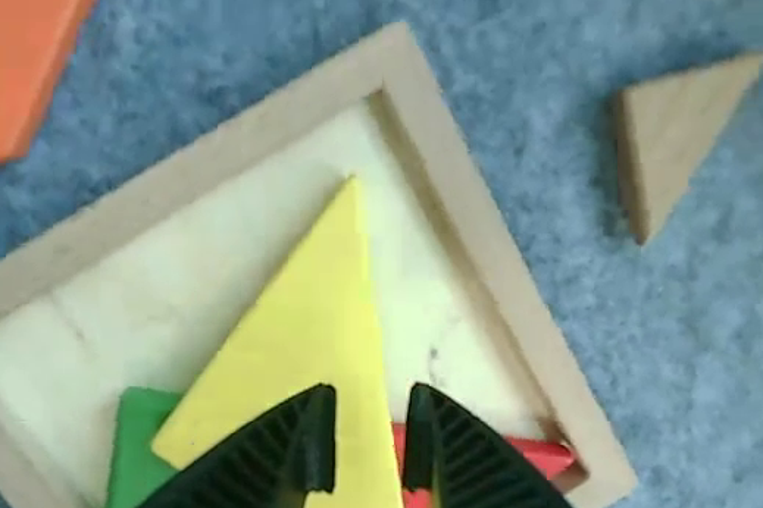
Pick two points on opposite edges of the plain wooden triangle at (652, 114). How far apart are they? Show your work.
Physical size ≈ 2.4 cm
Opposite edges: (617, 92), (709, 151)
Size in pixels = √((709 − 617)² + (151 − 92)²) = 109 px
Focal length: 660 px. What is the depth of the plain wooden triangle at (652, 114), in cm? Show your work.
Distance from the camera = focal length × physical size / size in pixels = 660 × 2.4 / 109 = 14.5 cm
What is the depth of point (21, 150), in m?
0.13
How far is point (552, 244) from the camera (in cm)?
14.9
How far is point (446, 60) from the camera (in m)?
0.14
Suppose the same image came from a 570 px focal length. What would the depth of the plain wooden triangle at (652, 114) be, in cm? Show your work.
Distance from the camera = focal length × physical size / size in pixels = 570 × 2.4 / 109 = 12.6 cm
